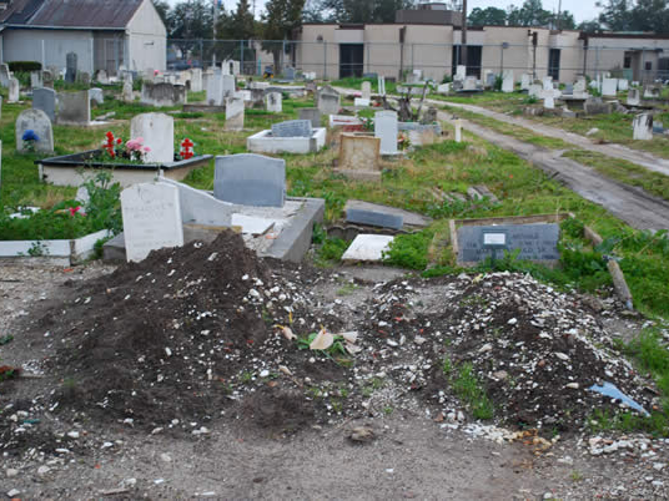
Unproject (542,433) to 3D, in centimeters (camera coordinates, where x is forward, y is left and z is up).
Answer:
(460, -132, -116)

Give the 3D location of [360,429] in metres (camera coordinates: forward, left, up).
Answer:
(4.65, -0.16, -1.15)

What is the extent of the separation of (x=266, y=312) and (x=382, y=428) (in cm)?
171

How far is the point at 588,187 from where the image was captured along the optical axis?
45.2 ft

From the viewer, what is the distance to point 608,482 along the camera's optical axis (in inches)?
156

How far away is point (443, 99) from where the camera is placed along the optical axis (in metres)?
37.4

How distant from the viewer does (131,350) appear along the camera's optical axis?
5331 mm

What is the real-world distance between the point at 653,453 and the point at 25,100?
27598 mm

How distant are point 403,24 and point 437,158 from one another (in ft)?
129

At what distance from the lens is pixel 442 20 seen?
59485 millimetres

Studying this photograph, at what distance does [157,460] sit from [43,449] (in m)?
0.70

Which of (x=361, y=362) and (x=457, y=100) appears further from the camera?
(x=457, y=100)

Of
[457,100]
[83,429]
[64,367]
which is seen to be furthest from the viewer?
[457,100]

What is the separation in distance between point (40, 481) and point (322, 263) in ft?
16.5

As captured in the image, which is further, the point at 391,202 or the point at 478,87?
the point at 478,87

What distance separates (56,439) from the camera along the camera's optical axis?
441cm

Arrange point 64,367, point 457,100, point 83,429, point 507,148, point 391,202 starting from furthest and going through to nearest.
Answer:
point 457,100, point 507,148, point 391,202, point 64,367, point 83,429

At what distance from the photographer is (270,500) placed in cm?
390

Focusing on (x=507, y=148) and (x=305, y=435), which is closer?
(x=305, y=435)

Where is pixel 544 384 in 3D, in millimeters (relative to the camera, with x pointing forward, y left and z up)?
(4993, -1449, -925)

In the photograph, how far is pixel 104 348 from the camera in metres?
5.40

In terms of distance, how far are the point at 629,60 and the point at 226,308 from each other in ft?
187

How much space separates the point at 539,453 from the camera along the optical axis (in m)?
4.39
